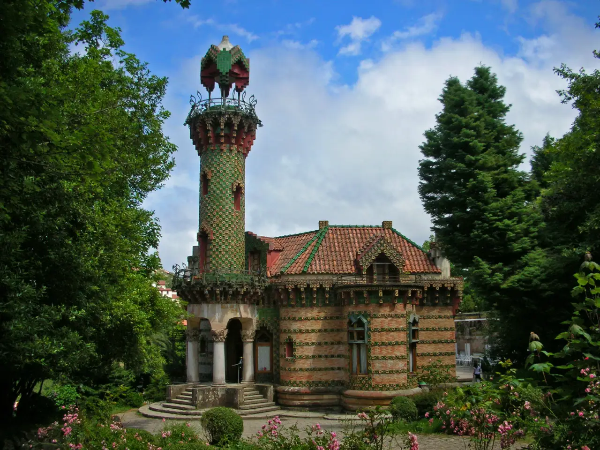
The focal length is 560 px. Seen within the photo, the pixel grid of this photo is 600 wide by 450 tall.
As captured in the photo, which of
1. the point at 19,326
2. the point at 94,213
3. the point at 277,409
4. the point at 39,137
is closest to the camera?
the point at 39,137

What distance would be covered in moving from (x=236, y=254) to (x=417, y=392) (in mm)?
10328

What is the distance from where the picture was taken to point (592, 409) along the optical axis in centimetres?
733

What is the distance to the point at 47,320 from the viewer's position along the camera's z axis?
12023 mm

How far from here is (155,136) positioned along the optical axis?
21438 mm

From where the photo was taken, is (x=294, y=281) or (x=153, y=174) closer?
(x=153, y=174)

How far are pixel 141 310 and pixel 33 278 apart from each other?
20.9 ft

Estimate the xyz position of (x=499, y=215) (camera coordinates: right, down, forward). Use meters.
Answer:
(9.25, -0.42, 25.83)

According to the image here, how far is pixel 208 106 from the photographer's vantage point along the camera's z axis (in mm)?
27484

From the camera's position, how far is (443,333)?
88.3 ft

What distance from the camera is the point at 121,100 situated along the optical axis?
20.5 meters

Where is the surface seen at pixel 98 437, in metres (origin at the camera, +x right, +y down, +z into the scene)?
(-4.60, 4.84, 12.72)

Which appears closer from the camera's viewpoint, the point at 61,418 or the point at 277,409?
the point at 61,418

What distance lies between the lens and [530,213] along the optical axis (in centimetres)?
2580

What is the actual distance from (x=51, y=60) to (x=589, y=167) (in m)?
19.1

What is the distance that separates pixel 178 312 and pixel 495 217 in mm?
14843

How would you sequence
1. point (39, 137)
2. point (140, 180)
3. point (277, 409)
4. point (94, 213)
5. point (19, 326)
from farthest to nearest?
1. point (277, 409)
2. point (140, 180)
3. point (94, 213)
4. point (19, 326)
5. point (39, 137)

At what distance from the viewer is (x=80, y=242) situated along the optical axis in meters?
14.1

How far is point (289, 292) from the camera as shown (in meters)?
25.9

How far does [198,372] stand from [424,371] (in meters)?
10.8

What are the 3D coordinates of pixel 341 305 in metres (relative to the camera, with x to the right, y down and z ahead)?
(1.93, 3.78, 26.17)

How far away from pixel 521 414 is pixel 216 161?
19324 millimetres

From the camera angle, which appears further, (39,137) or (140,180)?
(140,180)
